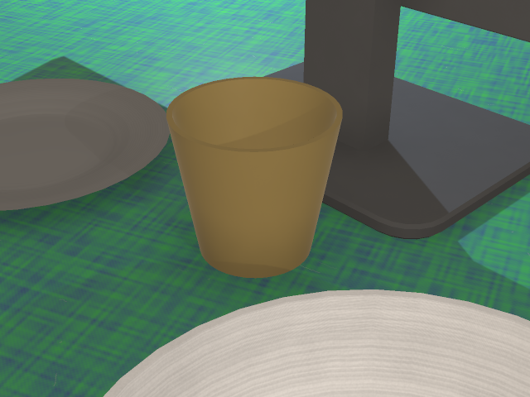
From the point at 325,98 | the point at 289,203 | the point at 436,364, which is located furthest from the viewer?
the point at 325,98

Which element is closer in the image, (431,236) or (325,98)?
(325,98)

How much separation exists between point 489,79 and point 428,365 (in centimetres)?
39.8

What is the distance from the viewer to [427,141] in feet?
1.676

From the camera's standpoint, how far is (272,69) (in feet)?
2.108

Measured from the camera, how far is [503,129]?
0.526 metres

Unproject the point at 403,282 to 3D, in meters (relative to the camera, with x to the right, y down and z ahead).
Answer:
(0.071, 0.043, 0.397)

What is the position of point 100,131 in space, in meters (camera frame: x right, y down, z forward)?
(-0.114, -0.046, 0.535)

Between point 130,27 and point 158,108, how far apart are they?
220 mm

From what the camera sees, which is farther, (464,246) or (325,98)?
(464,246)

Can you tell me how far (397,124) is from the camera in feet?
1.745

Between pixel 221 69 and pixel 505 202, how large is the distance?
276 mm

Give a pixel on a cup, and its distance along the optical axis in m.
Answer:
(254, 187), 0.360 m

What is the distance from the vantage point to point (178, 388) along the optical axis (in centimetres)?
25.7

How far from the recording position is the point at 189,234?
434mm

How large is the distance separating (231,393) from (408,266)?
0.167m

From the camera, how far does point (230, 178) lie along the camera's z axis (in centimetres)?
35.9

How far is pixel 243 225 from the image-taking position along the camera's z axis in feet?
1.235
